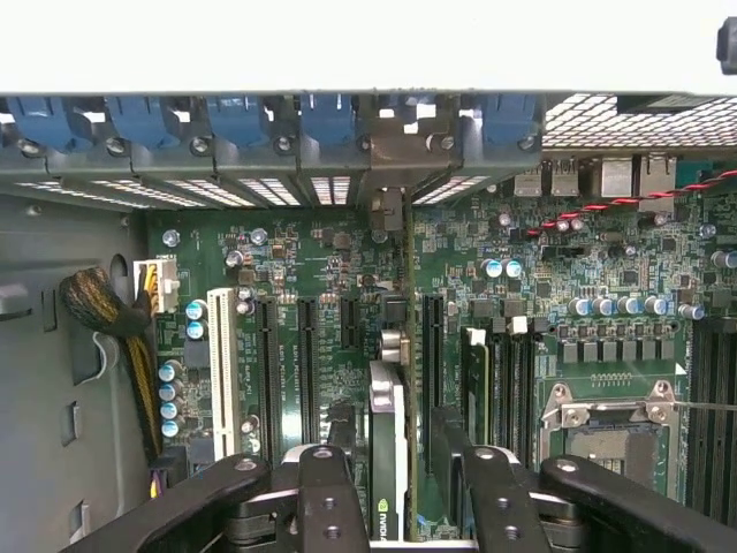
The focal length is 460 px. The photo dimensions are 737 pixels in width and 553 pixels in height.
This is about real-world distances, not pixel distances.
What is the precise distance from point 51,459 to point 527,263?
8.46 inches

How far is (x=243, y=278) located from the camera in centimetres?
21.9

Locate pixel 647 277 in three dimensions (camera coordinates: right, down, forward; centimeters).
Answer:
(14.5, -0.3, 23.2)

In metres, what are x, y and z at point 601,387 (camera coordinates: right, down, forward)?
(0.122, 0.055, 0.235)

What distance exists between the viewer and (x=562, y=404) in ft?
0.762

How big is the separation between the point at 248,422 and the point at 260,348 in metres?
0.036

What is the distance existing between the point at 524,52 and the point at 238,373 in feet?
0.634

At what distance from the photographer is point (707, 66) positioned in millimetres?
76

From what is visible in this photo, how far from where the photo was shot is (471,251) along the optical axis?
226mm

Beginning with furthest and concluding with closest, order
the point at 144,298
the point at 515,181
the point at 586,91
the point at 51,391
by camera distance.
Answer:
the point at 515,181 > the point at 144,298 > the point at 51,391 > the point at 586,91

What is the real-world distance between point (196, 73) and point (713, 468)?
30.3cm

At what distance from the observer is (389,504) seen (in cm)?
15.6

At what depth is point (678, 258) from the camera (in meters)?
0.233

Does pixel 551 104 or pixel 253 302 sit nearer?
pixel 551 104

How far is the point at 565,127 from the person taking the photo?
0.517 feet

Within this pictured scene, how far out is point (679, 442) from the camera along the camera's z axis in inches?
9.44

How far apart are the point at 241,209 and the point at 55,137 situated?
0.119m

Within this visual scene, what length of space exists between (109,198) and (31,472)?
9.3 cm

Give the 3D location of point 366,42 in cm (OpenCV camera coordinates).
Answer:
(0.0, -3.8, 7.2)

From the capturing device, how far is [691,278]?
23.4 centimetres

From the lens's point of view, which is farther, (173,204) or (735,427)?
(735,427)

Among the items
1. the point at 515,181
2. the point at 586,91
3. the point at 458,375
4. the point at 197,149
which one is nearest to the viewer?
the point at 586,91

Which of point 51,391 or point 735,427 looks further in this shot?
point 735,427
